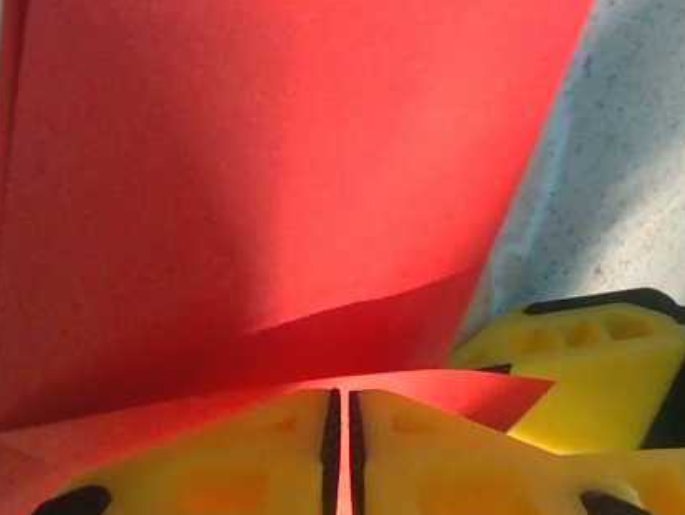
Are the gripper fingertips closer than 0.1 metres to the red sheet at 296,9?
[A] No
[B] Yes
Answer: B
